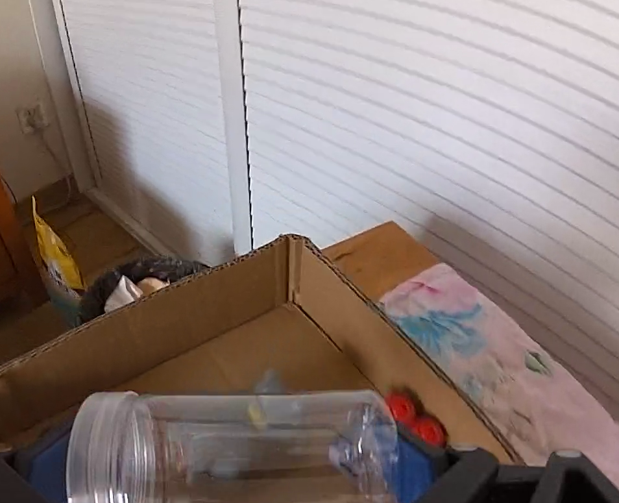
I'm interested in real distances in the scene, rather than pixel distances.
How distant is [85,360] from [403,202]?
405 millimetres

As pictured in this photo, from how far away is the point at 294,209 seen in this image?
721 mm

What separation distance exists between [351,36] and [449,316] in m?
0.31

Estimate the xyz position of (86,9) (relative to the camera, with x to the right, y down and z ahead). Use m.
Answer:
(-0.485, -0.579, 0.935)

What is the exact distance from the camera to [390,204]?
0.58 m

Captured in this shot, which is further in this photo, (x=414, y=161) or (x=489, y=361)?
(x=414, y=161)

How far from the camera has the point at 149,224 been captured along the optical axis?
4.125 ft

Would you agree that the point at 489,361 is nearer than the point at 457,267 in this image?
Yes

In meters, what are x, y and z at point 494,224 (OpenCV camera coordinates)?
(0.194, -0.032, 0.482)

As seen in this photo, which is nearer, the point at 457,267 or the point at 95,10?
the point at 457,267

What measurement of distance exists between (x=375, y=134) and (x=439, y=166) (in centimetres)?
8.6

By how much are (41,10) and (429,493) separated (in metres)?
1.37

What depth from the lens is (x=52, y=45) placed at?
1100mm

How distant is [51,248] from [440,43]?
2.520 feet

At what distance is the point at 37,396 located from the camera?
9.92 inches

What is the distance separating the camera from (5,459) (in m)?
0.08

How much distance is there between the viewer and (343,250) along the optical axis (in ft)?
1.41

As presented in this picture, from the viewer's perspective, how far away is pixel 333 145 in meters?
0.60

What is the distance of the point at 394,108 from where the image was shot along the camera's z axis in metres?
0.50

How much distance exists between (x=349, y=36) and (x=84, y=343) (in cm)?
41.3

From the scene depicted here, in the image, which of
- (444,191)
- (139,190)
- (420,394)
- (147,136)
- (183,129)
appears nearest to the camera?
(420,394)

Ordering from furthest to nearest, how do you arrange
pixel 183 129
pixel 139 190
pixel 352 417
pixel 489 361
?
pixel 139 190 → pixel 183 129 → pixel 489 361 → pixel 352 417

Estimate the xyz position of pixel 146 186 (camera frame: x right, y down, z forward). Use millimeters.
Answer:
(-400, -167, 1150)
